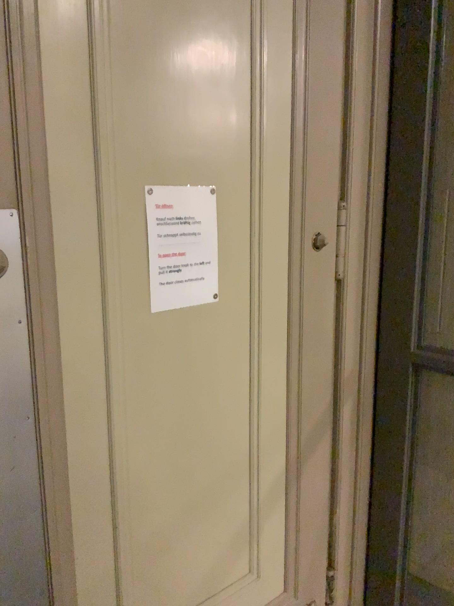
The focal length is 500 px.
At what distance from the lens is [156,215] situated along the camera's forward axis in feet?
3.82

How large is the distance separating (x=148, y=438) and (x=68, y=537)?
0.90 feet

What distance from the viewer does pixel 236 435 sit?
4.71ft

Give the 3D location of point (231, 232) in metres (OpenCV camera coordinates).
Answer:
(0.02, -0.17, 1.33)

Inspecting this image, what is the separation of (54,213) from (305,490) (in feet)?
3.95

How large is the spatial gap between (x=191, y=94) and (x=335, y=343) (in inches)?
37.0

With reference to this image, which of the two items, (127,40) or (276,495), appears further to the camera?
(276,495)

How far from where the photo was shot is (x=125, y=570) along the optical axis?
4.04 feet

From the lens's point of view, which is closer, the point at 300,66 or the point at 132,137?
the point at 132,137

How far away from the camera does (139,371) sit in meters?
1.20

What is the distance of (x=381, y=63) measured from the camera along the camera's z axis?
160cm

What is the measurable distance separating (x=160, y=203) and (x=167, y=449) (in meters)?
0.62

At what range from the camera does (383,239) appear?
1699mm

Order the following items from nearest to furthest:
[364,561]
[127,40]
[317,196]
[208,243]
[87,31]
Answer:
[87,31], [127,40], [208,243], [317,196], [364,561]

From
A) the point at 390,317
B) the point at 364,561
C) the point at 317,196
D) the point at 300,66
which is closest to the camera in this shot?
the point at 300,66

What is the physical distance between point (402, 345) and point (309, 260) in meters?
0.47

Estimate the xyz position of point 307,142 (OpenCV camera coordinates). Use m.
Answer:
(0.23, -0.44, 1.45)

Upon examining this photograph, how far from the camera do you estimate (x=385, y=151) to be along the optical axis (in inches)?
65.3

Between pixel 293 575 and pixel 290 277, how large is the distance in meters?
1.03

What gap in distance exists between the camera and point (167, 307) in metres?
1.22

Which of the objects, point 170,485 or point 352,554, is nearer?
point 170,485

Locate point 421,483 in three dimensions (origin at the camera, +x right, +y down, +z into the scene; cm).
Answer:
(74, 71, 192)

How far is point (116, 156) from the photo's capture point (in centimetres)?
109
